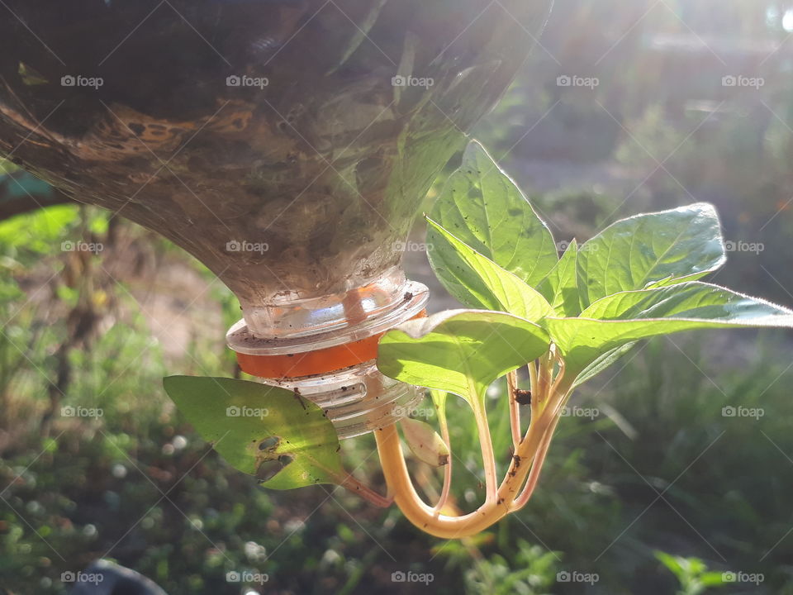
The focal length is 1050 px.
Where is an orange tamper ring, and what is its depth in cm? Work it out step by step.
Pixel: (313, 359)
Edges: (244, 371), (425, 315)
Span in pixels = √((425 - 244)² + (371 - 315)²) = 189 px
Actual span ≈ 2.9 cm
Depth = focal length × actual span / span in pixels = 1050 × 2.9 / 189 = 16.1 cm
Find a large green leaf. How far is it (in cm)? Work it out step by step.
Pixel: (260, 429)
Edges: (163, 379), (343, 472)
Span in pixels = √((343 - 163)² + (472 - 379)²) = 203 px
Actual span ≈ 3.1 cm
Depth = focal length × actual span / span in pixels = 1050 × 3.1 / 203 = 16.0 cm
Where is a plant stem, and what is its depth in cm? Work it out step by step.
Pixel: (488, 507)
Edges: (397, 504), (567, 393)
Span in pixels = √((567 - 397)² + (504 - 393)²) = 203 px
Actual span ≈ 3.2 cm
Depth = focal length × actual span / span in pixels = 1050 × 3.2 / 203 = 16.6 cm
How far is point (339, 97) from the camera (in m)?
0.142
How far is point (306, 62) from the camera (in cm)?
13.7
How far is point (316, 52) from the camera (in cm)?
13.7
